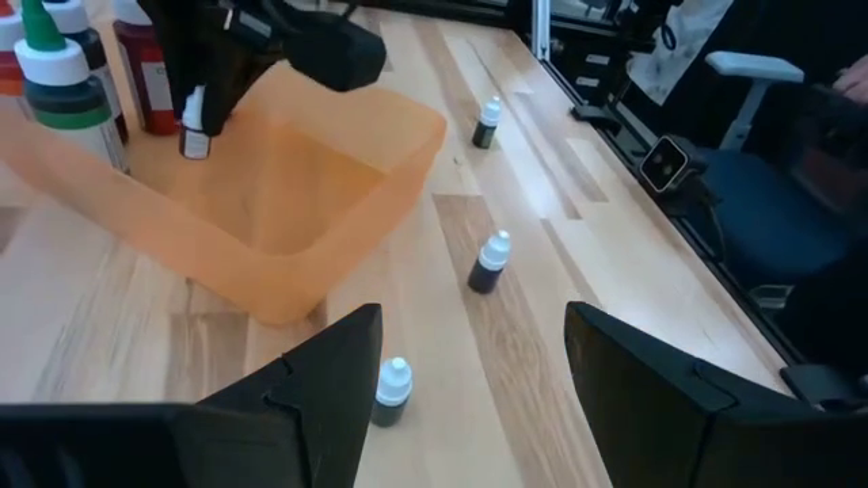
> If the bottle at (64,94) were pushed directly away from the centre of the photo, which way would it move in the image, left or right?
Left
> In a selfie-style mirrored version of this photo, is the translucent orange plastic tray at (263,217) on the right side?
Yes
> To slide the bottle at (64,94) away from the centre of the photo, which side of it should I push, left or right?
Right
